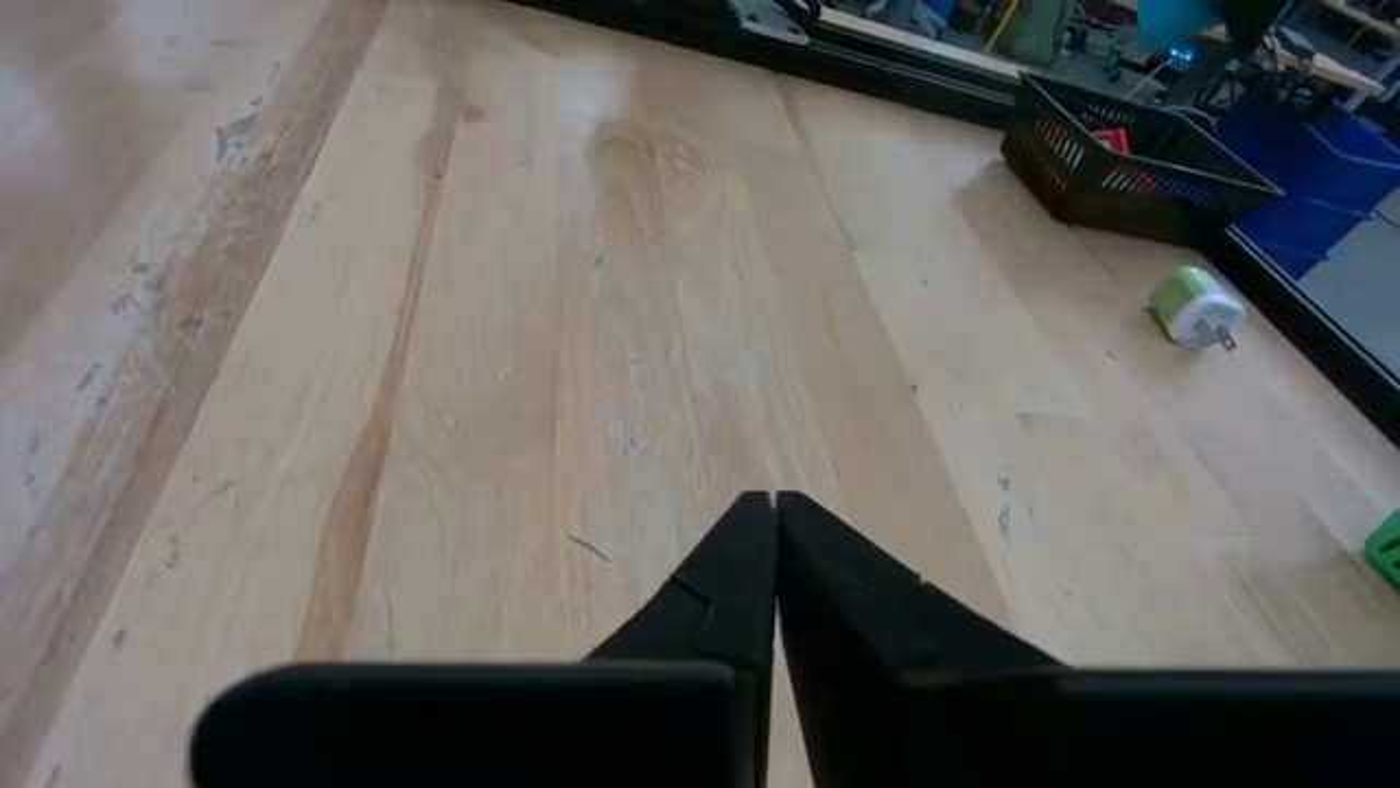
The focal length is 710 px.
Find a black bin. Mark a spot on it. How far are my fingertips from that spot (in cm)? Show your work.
Where the fingertips would meet: pixel (772, 520), depth ≈ 10.9 cm
Black bin: pixel (1169, 193), depth ≈ 44.0 cm
Ahead = object depth - fingertip depth = 44.0 - 10.9 = 33.1 cm
Right of the fingertips ≈ 28.2 cm
Down from the fingertips ≈ -14.7 cm
Total distance = √(ahead² + right² + down²) = √(33.1² + 28.2² + (-14.7)²) = 45.9 cm
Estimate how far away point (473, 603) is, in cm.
17.2
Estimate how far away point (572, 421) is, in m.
0.220
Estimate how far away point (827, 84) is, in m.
0.497
